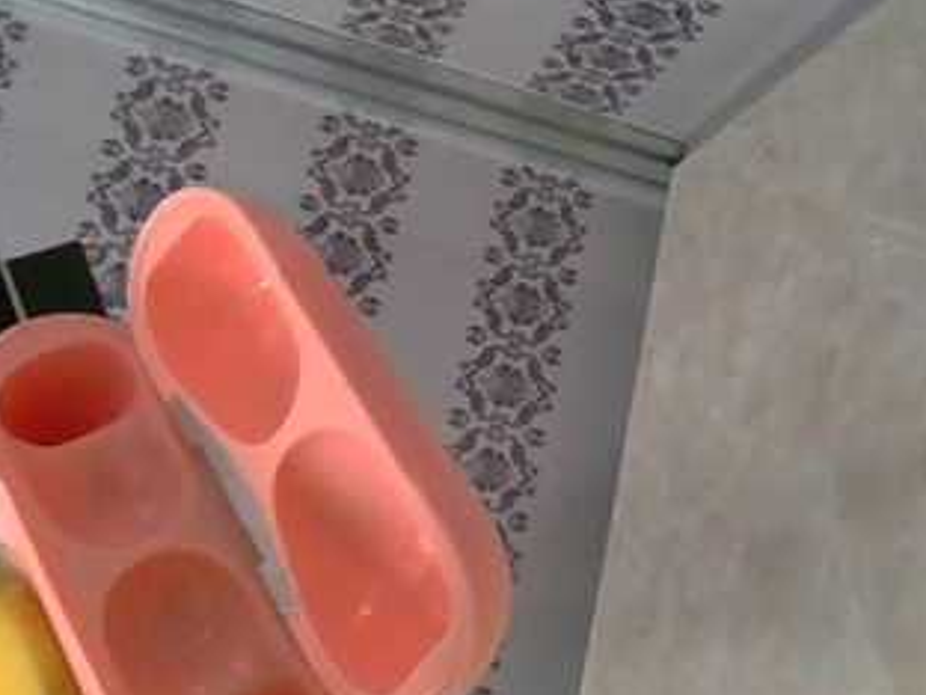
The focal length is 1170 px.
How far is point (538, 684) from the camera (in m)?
0.791
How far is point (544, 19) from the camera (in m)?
0.716
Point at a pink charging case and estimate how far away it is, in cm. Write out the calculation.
Position in the image: (310, 482)
Edge pixels: (57, 633), (414, 399)
Size in pixels = √((414 − 57)² + (633 − 399)²) = 427 px
Physical size ≈ 4.2 cm
Distance from the camera = focal length × physical size / size in pixels = 1170 × 4.2 / 427 = 11.5 cm
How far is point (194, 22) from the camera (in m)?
0.779
